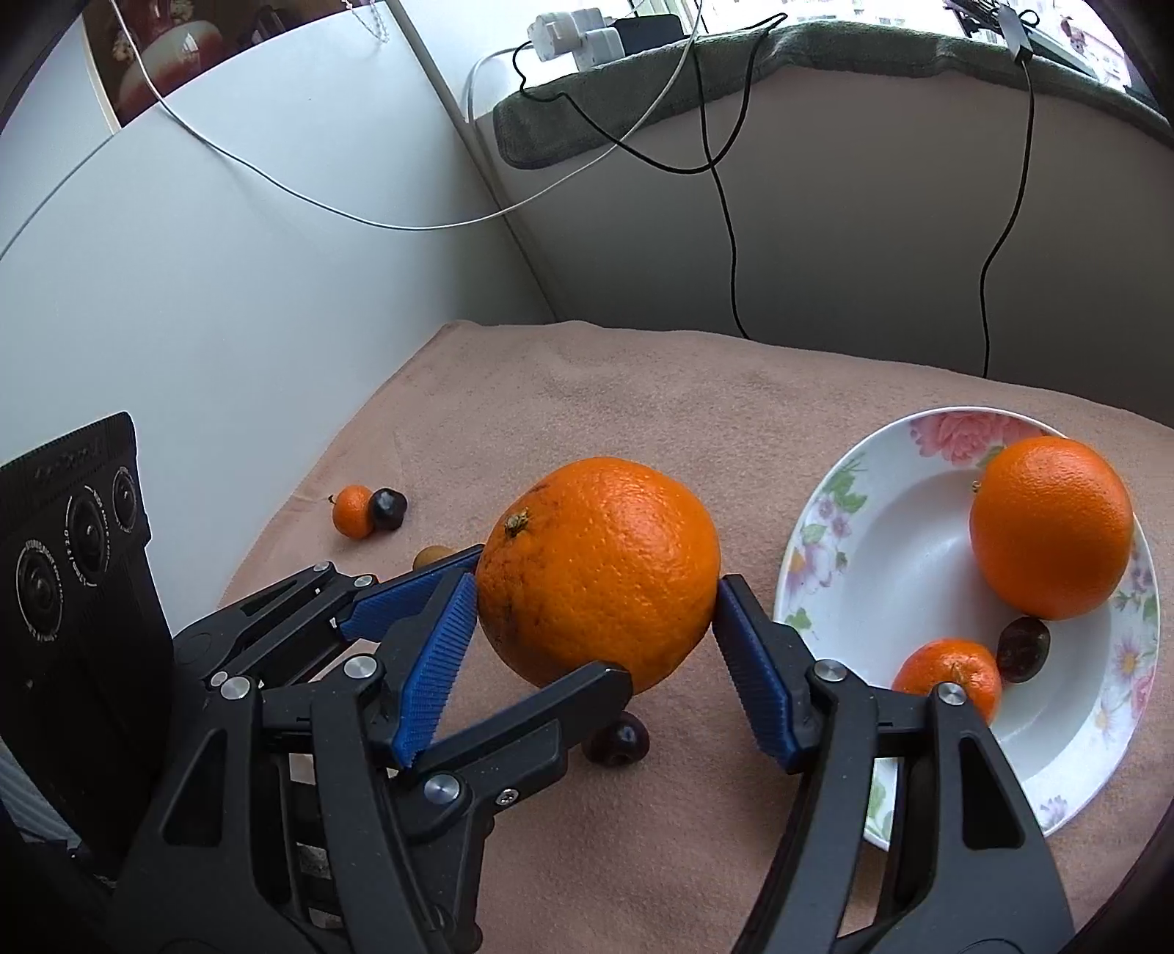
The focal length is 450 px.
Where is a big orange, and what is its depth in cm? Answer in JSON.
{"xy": [605, 561], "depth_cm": 9.9}
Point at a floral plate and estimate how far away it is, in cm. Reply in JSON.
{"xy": [878, 574], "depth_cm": 14.5}
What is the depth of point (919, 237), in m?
0.24
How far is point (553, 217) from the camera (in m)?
0.43
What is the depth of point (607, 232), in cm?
41.3
